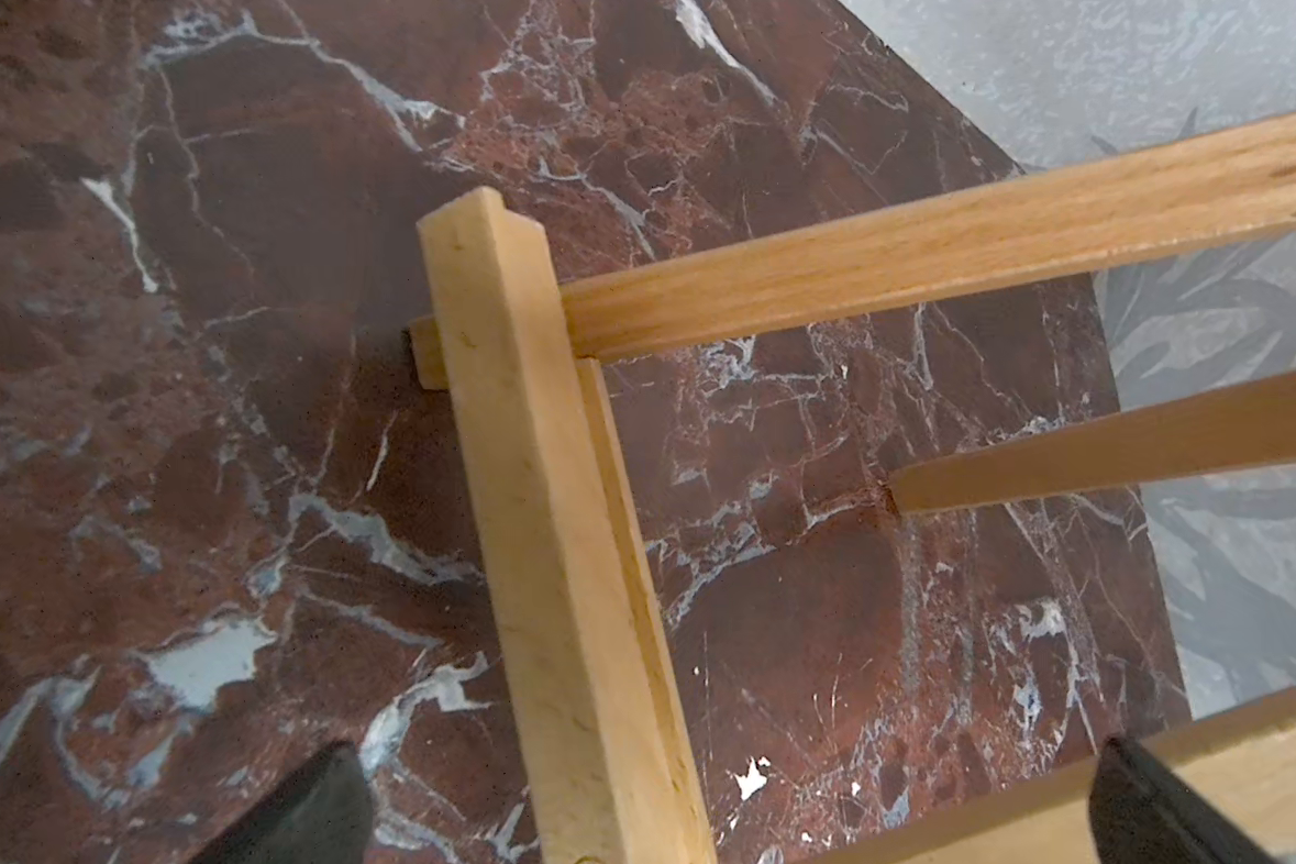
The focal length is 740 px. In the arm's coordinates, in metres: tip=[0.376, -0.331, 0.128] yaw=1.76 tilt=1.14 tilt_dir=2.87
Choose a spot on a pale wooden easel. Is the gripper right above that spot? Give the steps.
Pale wooden easel: at (571, 618)
Going straight down, the gripper lands at: (383, 777)
Gap right in the picture ≈ 0.010 m
Gap up in the picture ≈ 0.027 m
Picture right, in the arm's axes = (cos(yaw), sin(yaw)) = (cos(1.76), sin(1.76)) = (-0.188, 0.982)
Picture up, in the arm's axes = (-sin(yaw), cos(yaw)) = (-0.982, -0.188)
Move = gap right · picture right + gap up · picture up = 0.010 · (-0.188, 0.982) + 0.027 · (-0.982, -0.188) = (-0.028, 0.005) m
Goal = tip + move = (0.376, -0.331) + (-0.028, 0.005) = (0.348, -0.326) m
Distance to move = √((-0.028)² + 0.005²) = 0.028 m
Lined up (within 0.02 m)? 0.028 ≥ 0.02, so no
